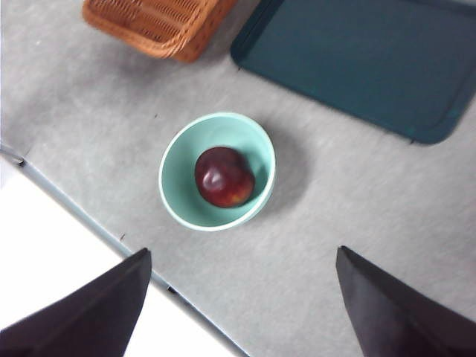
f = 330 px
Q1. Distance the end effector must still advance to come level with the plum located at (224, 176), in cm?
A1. Close to 19cm.

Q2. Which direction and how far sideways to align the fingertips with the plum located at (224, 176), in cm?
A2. About 2cm to the left.

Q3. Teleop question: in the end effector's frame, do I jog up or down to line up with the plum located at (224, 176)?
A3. Shift down.

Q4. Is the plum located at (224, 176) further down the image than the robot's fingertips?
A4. No.

